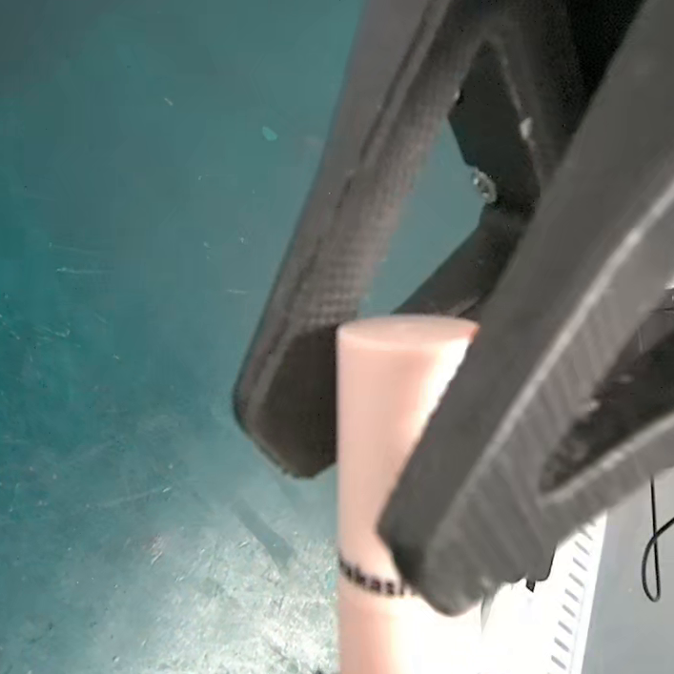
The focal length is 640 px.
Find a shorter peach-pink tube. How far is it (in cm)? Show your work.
Position in the image: (404, 648)
Edges: (340, 631), (479, 629)
Apparent size = √((479 − 340)² + (631 − 629)²) = 139 px
Actual size ≈ 1.8 cm
Distance from the camera = focal length × actual size ÷ apparent size = 640 × 1.8 ÷ 139 = 8.3 cm
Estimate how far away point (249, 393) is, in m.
0.09
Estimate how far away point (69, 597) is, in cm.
27.1
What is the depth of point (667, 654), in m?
0.48
